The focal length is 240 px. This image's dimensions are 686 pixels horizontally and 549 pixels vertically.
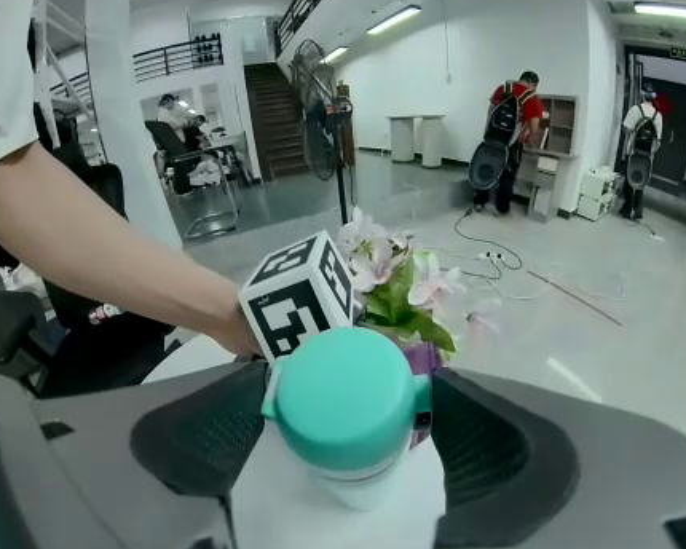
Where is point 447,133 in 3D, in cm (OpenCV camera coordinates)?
(159.9, -212.8, 313.3)

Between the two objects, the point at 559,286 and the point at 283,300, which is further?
the point at 559,286

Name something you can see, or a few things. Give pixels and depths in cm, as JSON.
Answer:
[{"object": "teal cap", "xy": [342, 398], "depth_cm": 8.2}]

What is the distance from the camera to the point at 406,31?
2.825m

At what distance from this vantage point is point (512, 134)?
1.864 m

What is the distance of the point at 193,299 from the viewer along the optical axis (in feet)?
0.637

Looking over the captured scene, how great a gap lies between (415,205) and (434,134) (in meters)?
1.567

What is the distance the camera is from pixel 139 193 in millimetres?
1319

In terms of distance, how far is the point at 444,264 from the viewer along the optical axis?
1.694m

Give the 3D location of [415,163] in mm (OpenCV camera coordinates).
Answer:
(1160, -1754, 3506)

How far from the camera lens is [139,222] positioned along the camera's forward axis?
54.35 inches

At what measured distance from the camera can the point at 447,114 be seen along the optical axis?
116.89 inches

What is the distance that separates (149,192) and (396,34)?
4637mm

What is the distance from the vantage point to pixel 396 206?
2261 millimetres

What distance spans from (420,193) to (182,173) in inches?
85.91

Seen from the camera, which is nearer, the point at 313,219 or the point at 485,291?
the point at 485,291

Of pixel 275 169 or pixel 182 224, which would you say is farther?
pixel 275 169

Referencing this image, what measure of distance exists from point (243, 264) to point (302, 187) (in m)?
1.344
